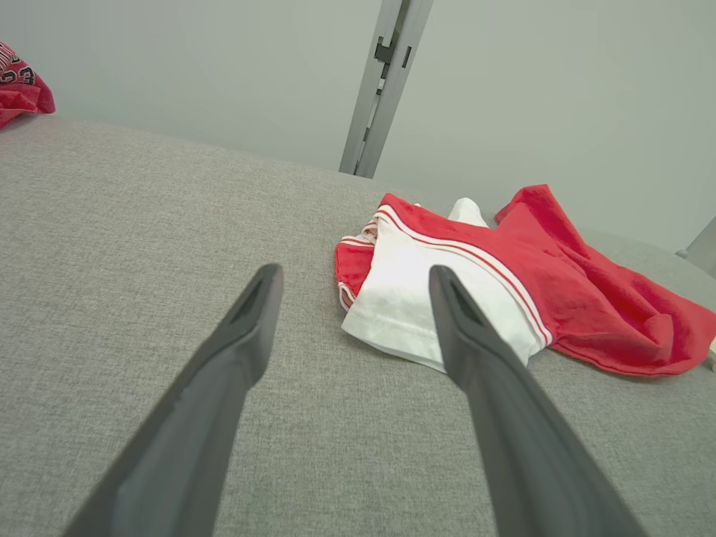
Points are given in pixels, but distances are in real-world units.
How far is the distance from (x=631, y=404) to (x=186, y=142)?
474 millimetres

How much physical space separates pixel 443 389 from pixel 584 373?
0.120 metres

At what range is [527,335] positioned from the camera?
24.3 cm

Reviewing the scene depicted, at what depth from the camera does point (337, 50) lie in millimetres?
606

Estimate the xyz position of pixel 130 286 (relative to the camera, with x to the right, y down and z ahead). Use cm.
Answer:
(-13.5, 1.1, 21.0)

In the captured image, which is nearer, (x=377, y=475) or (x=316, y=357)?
(x=377, y=475)

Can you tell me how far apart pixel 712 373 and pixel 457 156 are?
1.845 ft

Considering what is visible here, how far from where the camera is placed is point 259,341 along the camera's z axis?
0.084 meters

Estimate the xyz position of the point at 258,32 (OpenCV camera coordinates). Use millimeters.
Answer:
(-163, -388, 571)

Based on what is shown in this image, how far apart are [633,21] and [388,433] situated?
85.4 cm

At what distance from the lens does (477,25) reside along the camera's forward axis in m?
0.612

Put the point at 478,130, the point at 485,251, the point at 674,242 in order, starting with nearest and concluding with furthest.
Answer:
the point at 485,251 < the point at 478,130 < the point at 674,242

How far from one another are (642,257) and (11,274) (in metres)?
0.666

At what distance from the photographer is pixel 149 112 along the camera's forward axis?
2.046ft

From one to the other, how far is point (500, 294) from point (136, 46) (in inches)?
26.54

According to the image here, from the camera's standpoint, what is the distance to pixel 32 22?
51.3 cm

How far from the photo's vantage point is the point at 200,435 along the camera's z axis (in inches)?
2.44

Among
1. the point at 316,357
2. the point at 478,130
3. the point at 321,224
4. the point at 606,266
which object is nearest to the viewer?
the point at 316,357

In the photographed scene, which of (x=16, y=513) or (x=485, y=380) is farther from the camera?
(x=16, y=513)

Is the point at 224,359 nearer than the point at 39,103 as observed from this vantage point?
Yes

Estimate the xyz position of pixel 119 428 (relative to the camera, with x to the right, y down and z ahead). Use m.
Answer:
(-0.105, 0.071, 0.155)

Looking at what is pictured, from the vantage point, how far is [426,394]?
21.3cm

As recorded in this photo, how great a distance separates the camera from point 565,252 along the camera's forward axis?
360 millimetres
